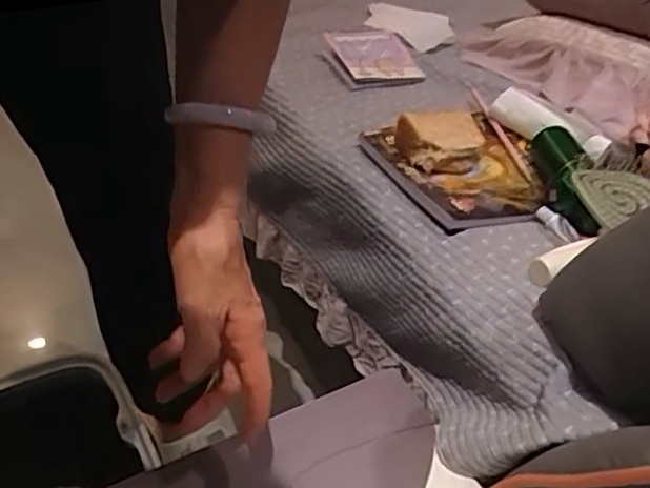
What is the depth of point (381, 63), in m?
0.826
